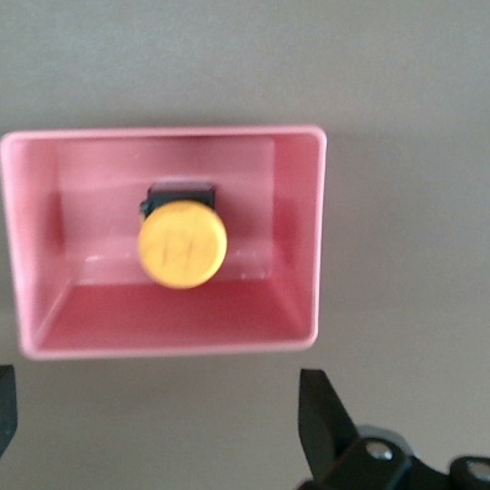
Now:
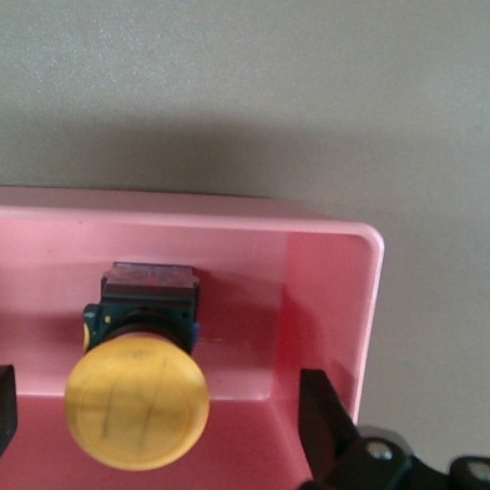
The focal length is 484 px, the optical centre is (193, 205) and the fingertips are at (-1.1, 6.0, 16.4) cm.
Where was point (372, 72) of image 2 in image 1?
[324, 35]
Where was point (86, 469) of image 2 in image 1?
[150, 316]
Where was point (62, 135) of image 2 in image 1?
[112, 94]
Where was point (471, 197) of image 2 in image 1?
[405, 119]
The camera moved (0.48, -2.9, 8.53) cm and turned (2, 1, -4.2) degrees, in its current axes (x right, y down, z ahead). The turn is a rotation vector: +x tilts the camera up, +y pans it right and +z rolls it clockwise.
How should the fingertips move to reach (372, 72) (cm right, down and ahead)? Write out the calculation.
Match in image 1: (324, 35)
Lens distortion: small
Corrected for the turn = (324, 35) rotated by (-2, -1, 4.2) degrees = (325, 64)
Disparity in x = 325 - 372 = -47 px
Pixels from centre = 325 - 193 = 132 px
Depth = (focal length × move right - pixels from centre × move ahead) / disparity = (484 × 0.48 - 132 × 8.53) / (-47) = (232.32 - 1125.96) / (-47) = -893.64 / (-47) = 19.0 cm
Right of the camera = (x - centre x) × depth / focal length = (372 - 193) × 19.0 / 484 = 7.0 cm
Down from the camera = (y - centre y) × depth / focal length = (72 - 205) × 19.0 / 484 = -5.2 cm
From the fingertips = (right, down, depth) - fingertips = (7.0, -5.2, 19.0) - (-1.1, 6.0, 16.4) = (8.1, -11.2, 2.6) cm
Would the fingertips close on that exact spot? no
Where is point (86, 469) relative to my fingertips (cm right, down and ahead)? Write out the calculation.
Match in image 1: (150, 316)
Lens distortion: small
Corrected for the turn = (150, 316) rotated by (-2, -1, 4.2) degrees = (132, 330)
Disparity in y = 330 - 469 = -139 px
Pixels from centre = 330 - 205 = 125 px
Depth = (focal length × move down - pixels from centre × move ahead) / disparity = (484 × (-2.9) - 125 × 8.53) / (-139) = (-1403.6 - 1066.25) / (-139) = -2469.85 / (-139) = 17.8 cm
Right of the camera = (x - centre x) × depth / focal length = (86 - 193) × 17.8 / 484 = -3.9 cm
Down from the camera = (y - centre y) × depth / focal length = (469 - 205) × 17.8 / 484 = 9.7 cm
From the fingertips = (right, down, depth) - fingertips = (-3.9, 9.7, 17.8) - (-1.1, 6.0, 16.4) = (-2.8, 3.7, 1.4) cm
Would the fingertips close on that exact spot? no
